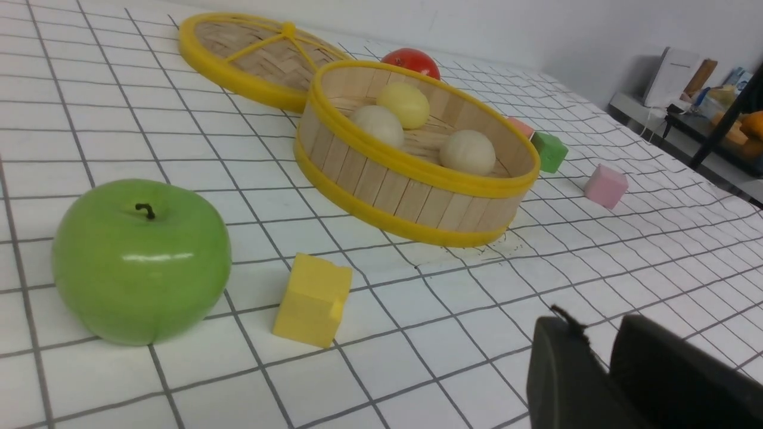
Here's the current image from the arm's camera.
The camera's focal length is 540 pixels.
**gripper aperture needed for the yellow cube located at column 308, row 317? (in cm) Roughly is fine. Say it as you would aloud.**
three centimetres

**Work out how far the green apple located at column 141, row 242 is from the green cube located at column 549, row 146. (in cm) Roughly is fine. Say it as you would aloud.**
fifty-one centimetres

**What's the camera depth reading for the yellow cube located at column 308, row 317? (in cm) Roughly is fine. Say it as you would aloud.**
thirty centimetres

